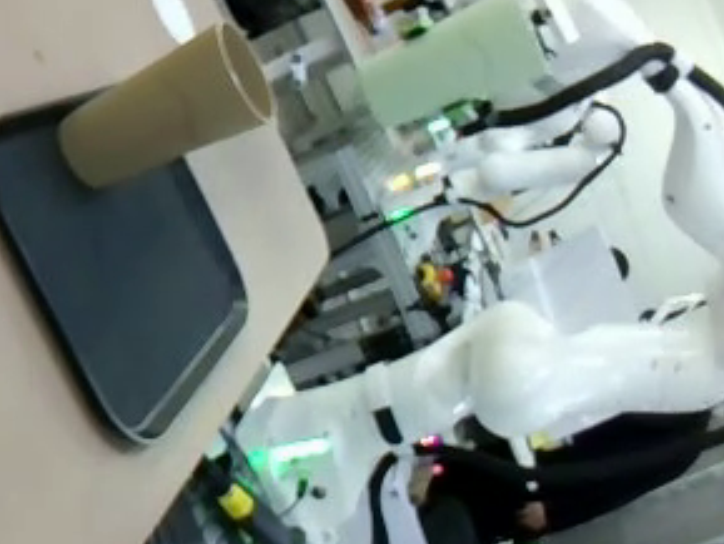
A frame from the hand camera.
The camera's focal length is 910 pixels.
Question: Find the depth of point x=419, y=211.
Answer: 258.7 centimetres.

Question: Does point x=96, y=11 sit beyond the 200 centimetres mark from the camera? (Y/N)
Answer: N.

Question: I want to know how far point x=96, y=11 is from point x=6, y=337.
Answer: 43.7 centimetres.

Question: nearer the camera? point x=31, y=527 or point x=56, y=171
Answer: Point x=31, y=527.

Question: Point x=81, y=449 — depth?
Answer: 57.3 centimetres.

